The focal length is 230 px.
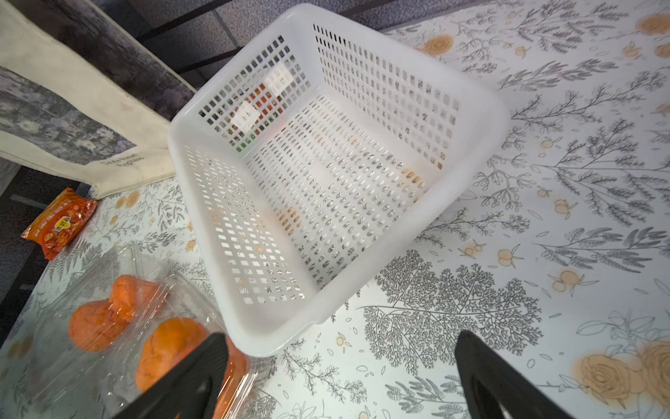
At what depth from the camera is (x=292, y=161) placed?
37.1cm

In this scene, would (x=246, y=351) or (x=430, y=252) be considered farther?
(x=430, y=252)

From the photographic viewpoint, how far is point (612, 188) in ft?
0.701

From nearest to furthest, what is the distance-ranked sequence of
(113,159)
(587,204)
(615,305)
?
(615,305), (587,204), (113,159)

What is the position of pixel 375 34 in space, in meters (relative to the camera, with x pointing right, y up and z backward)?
(0.038, 0.169, -0.240)

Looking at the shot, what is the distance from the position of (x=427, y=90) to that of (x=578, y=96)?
18.1 cm

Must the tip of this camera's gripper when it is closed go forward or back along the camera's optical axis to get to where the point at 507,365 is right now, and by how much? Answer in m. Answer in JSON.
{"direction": "back", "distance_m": 0.020}

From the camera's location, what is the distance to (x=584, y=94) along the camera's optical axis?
0.831 feet

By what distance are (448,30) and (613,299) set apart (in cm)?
36.8

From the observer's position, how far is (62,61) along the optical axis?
29.0cm

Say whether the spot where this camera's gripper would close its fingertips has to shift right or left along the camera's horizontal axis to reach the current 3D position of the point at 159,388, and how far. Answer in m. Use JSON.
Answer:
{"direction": "left", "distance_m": 0.051}

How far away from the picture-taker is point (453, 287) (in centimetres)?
22.9

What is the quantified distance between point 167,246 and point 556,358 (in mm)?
518

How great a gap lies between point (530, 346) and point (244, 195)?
36.2 centimetres

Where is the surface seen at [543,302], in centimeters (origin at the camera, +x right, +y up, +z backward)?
(17.6, -7.3, -20.1)

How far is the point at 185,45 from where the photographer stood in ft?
1.752

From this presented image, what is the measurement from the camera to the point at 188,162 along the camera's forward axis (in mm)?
298

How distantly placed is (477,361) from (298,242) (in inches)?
9.86

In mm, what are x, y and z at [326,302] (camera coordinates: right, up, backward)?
(-8, -58, -160)

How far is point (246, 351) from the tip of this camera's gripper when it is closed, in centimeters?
10.1

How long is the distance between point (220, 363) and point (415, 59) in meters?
0.249

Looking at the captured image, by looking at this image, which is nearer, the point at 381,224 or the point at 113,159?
the point at 381,224

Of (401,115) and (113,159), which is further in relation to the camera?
(113,159)

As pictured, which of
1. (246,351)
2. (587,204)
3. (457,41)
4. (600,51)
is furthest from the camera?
(457,41)

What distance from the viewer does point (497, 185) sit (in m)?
0.250

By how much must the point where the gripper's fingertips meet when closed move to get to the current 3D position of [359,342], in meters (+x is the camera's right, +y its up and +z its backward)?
(0.022, -0.074, -0.145)

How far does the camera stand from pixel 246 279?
212 millimetres
